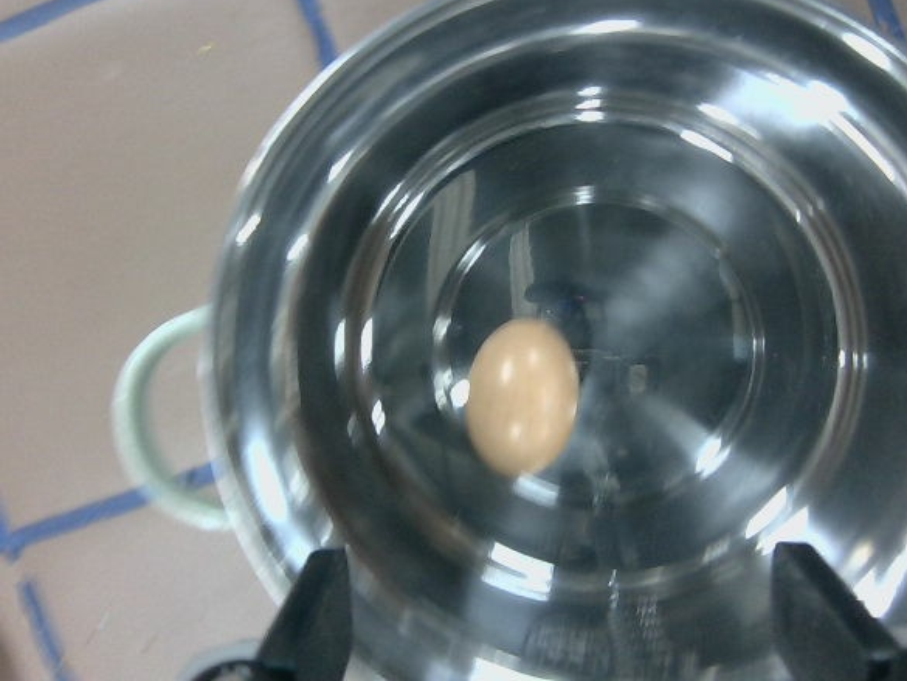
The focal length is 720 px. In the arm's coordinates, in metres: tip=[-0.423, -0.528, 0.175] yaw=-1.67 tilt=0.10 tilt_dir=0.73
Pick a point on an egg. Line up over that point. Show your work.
Egg: at (512, 433)
Going straight down, the gripper lands at: (555, 444)
Offset right in the picture: about -0.017 m
Offset up in the picture: about 0.004 m
Picture right, in the arm's axes = (cos(yaw), sin(yaw)) = (cos(-1.67), sin(-1.67)) = (-0.099, -0.995)
Picture up, in the arm's axes = (-sin(yaw), cos(yaw)) = (0.995, -0.099)
Move = offset right * picture right + offset up * picture up = -0.017 * (-0.099, -0.995) + 0.004 * (0.995, -0.099) = (0.006, 0.017) m
Goal = tip + move = (-0.423, -0.528) + (0.006, 0.017) = (-0.417, -0.511) m
Distance to move = sqrt(0.006^2 + 0.017^2) = 0.018 m
Lined up before moving (within 0.02 m)? 0.018 < 0.02, so yes
